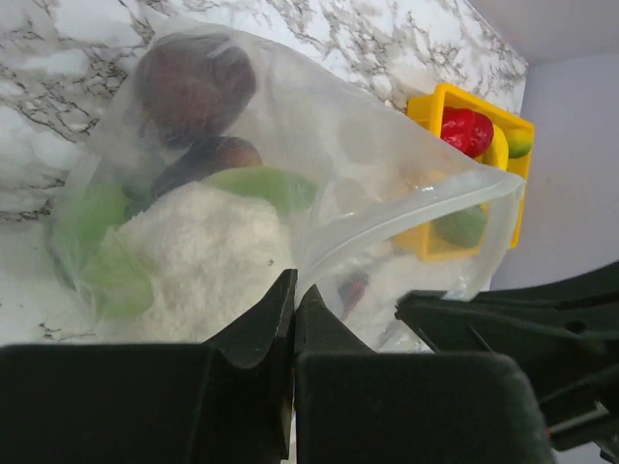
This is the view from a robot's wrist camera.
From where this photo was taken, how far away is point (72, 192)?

Its depth is about 28.3 cm.

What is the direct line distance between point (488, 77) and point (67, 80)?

The distance is about 70.5 cm.

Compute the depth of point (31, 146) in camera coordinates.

Estimated at 26.3 cm.

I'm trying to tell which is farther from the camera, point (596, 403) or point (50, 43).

Point (50, 43) sits farther back.

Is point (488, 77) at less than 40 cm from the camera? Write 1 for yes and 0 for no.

0

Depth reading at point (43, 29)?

It's 25.8 cm away.

